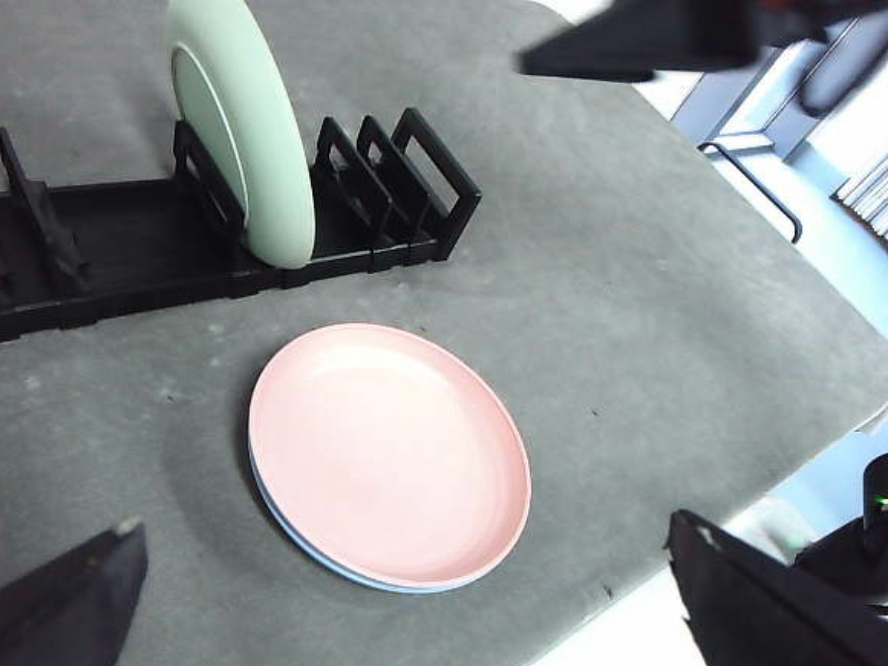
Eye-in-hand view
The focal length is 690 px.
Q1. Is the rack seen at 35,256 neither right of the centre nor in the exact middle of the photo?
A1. yes

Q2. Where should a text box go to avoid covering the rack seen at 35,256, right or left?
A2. right

